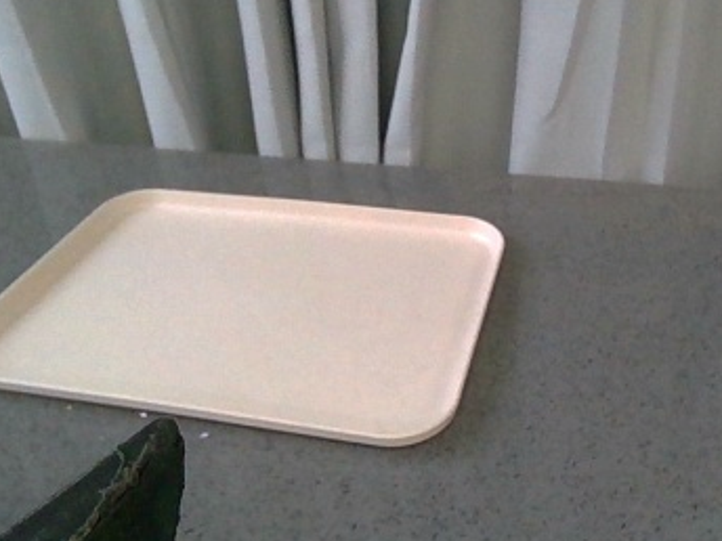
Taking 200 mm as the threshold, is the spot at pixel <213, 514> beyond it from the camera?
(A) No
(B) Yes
B
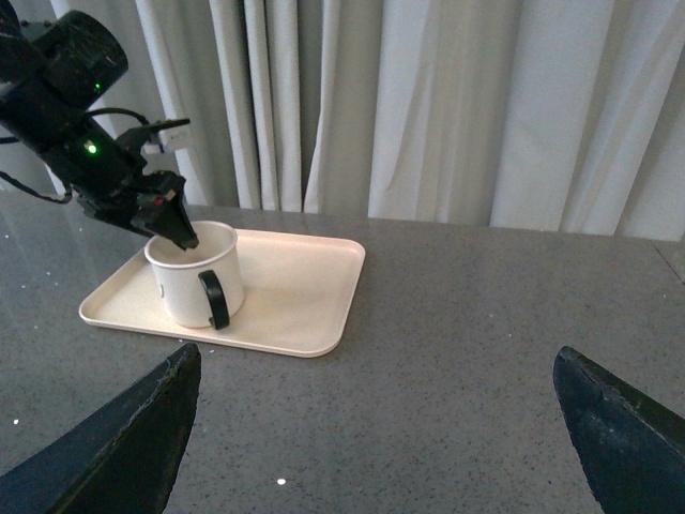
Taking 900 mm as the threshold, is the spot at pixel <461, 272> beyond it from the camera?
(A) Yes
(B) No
B
